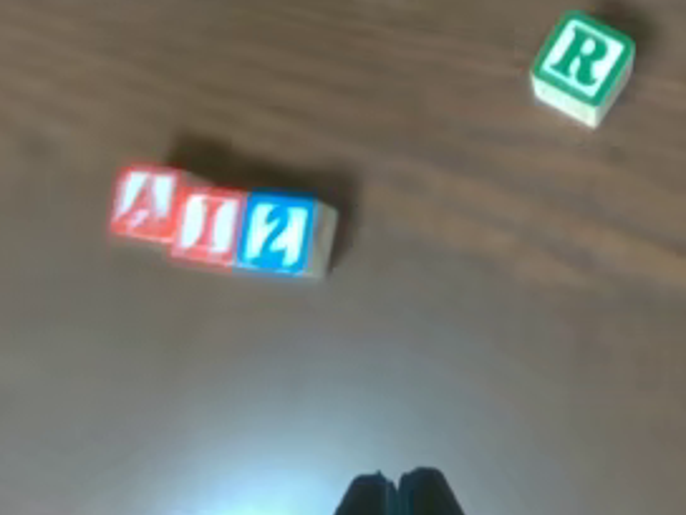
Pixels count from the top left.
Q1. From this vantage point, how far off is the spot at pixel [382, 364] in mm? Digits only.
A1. 342

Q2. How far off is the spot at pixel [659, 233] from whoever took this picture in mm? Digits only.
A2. 313

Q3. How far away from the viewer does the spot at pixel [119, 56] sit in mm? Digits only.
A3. 393

